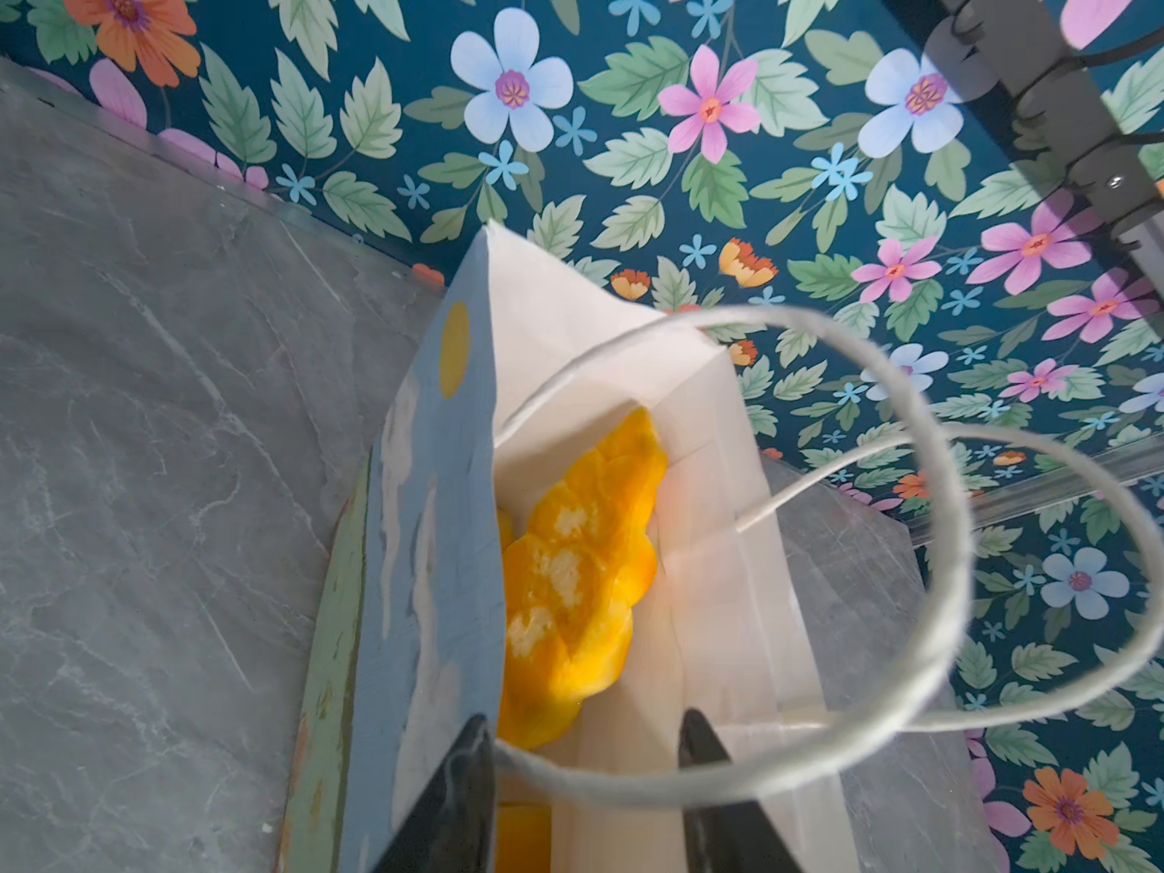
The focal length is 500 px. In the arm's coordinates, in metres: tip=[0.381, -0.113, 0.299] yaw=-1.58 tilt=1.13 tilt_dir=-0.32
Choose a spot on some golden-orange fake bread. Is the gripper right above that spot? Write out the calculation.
Golden-orange fake bread: at (577, 567)
Where the gripper would land: (321, 783)
Offset right in the picture ≈ 0.044 m
Offset up in the picture ≈ 0.064 m
Picture right, in the arm's axes = (cos(yaw), sin(yaw)) = (cos(-1.58), sin(-1.58)) = (-0.009, -1.000)
Picture up, in the arm's axes = (-sin(yaw), cos(yaw)) = (1.000, -0.009)
Move = offset right × picture right + offset up × picture up = 0.044 × (-0.009, -1.000) + 0.064 × (1.000, -0.009) = (0.064, -0.045) m
Target = tip + move = (0.381, -0.113) + (0.064, -0.045) = (0.445, -0.158) m
Length of the move = √(0.064² + (-0.045)²) = 0.078 m
Lined up (within 0.02 m)? 0.078 ≥ 0.02, so no
